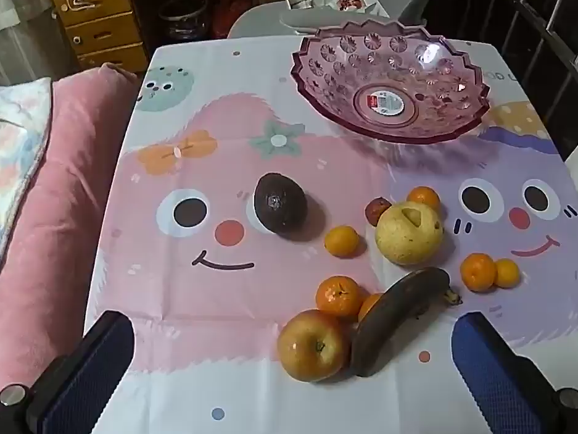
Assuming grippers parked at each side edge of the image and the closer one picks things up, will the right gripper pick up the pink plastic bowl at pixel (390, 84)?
yes
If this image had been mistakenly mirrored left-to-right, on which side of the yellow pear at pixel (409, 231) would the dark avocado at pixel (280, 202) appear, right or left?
right
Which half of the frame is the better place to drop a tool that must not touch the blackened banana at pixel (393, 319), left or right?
left
